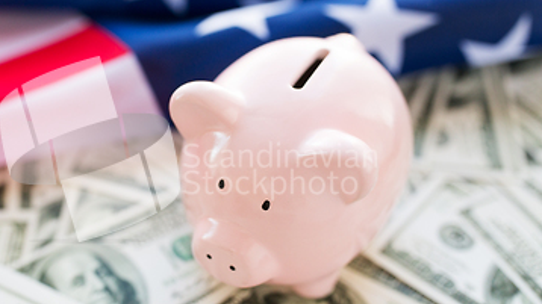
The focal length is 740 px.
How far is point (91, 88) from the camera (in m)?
0.370
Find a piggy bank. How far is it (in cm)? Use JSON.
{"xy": [291, 162], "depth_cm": 27.4}
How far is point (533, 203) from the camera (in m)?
0.374
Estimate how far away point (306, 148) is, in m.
0.271
